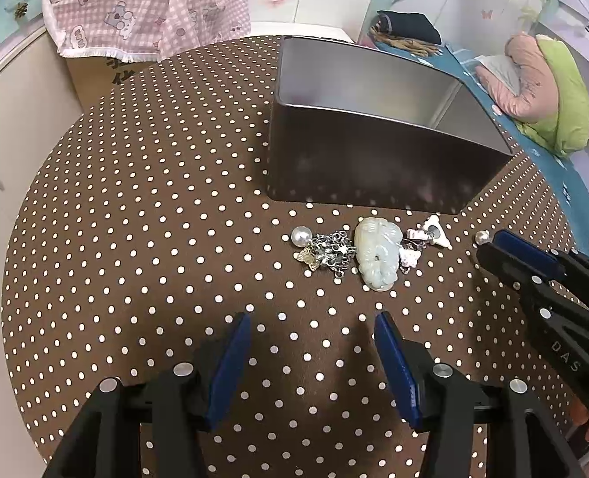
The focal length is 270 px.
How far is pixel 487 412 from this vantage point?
0.174 feet

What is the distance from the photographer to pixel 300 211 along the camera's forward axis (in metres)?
0.164

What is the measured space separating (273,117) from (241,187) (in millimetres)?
63

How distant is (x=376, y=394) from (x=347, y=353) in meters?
0.027

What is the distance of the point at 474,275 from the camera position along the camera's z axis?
157mm

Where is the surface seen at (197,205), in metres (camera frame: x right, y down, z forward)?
(-0.059, -0.020, 0.158)

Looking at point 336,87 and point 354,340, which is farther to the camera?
point 336,87

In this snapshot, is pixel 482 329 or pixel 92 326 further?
pixel 482 329

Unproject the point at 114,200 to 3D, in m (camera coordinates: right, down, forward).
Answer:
(-0.122, -0.027, 0.153)

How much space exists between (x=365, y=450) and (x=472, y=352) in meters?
0.089

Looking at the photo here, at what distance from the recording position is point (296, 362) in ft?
0.402

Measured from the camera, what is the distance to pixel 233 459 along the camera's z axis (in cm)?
9.5

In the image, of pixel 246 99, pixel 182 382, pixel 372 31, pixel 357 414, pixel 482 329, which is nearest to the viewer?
pixel 182 382

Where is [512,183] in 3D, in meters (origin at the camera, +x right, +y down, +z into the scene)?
(0.231, -0.063, 0.217)

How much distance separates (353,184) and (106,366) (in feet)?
0.566

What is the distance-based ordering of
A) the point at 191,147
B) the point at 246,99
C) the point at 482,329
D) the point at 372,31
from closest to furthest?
the point at 482,329
the point at 191,147
the point at 246,99
the point at 372,31

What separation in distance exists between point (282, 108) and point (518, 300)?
20.9 cm

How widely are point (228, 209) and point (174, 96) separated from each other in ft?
0.481

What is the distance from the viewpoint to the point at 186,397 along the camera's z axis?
0.064m

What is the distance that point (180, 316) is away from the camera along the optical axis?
0.126 metres

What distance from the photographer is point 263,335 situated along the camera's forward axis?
0.418ft

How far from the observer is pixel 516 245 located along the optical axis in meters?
0.143

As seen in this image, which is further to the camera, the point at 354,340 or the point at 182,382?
the point at 354,340
